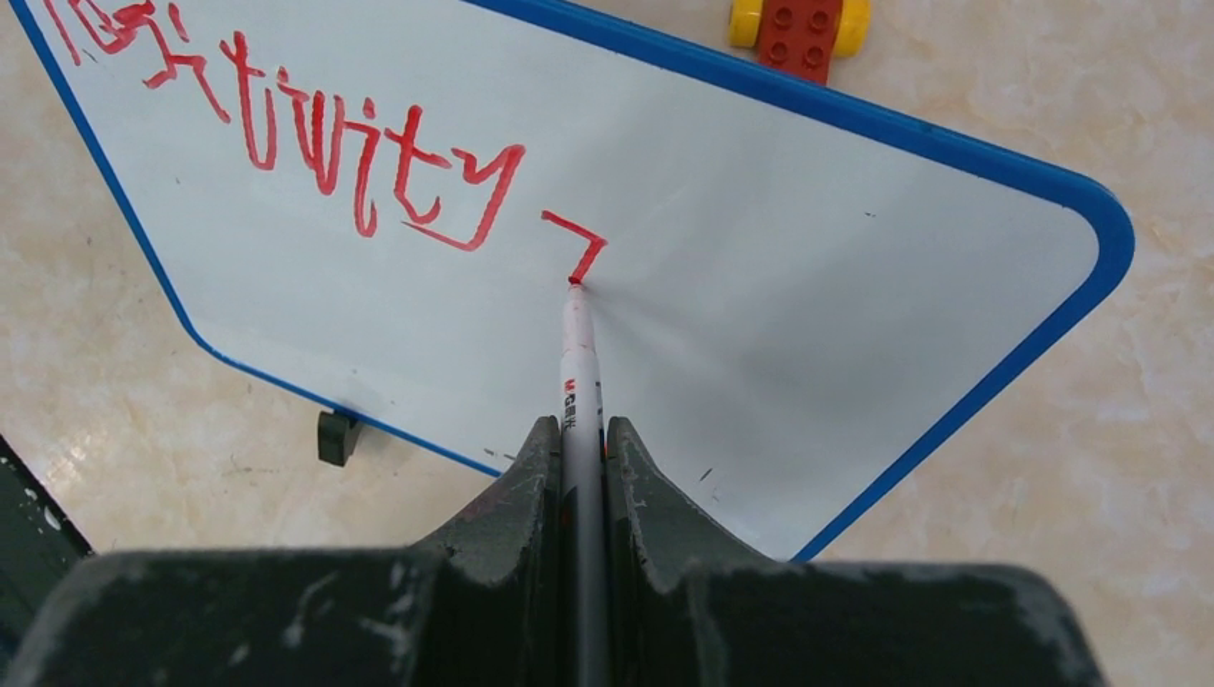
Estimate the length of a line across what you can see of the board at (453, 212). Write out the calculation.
True span ≈ 30.3 cm
Edge pixels: (52, 79), (994, 393)
Apparent span = √((994 - 52)² + (393 - 79)²) = 993 px
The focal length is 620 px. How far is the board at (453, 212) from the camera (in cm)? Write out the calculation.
Distance = focal length · true span / apparent span = 620 · 30.3 / 993 = 18.9 cm
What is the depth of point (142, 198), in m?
0.228
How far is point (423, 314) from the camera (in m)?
0.228
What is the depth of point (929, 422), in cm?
18.1
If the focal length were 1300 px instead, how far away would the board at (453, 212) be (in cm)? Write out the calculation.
Distance = focal length · true span / apparent span = 1300 · 30.3 / 993 = 39.7 cm
